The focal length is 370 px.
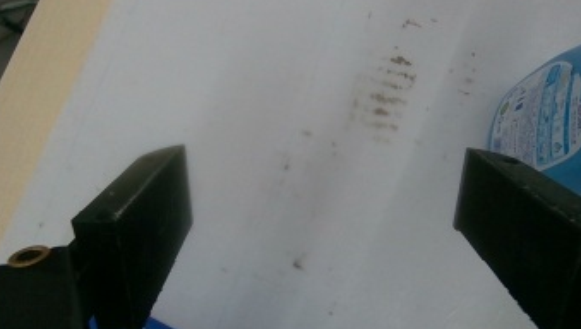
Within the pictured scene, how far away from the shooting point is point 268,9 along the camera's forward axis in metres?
0.318

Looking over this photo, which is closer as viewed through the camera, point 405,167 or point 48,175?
point 405,167

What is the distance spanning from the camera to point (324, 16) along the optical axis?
0.311 meters

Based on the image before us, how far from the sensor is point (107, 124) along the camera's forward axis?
0.320 metres

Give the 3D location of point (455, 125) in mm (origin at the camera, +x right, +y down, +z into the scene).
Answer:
(127, -30, 287)

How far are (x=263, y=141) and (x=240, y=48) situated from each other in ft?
0.275

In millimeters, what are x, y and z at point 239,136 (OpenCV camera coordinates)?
(-42, -23, 305)

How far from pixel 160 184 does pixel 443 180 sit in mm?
245

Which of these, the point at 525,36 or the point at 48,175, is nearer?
the point at 525,36

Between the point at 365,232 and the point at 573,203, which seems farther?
the point at 365,232

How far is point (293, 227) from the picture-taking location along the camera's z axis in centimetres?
29.0

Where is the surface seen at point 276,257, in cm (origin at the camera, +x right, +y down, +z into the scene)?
(-1.1, 7.2, 28.8)

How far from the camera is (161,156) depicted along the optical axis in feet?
0.302

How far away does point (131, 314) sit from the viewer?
7.4 cm

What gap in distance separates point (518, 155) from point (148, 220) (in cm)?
23.1

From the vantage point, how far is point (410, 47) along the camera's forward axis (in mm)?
299

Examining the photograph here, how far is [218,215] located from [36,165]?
6.77 inches

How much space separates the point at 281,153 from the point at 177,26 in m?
0.150

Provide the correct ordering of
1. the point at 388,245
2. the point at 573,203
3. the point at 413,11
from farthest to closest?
the point at 413,11 > the point at 388,245 > the point at 573,203

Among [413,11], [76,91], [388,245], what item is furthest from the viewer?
[76,91]

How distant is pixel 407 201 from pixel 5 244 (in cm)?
33.5

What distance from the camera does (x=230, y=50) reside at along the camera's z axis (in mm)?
317

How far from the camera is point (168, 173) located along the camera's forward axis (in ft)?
0.293
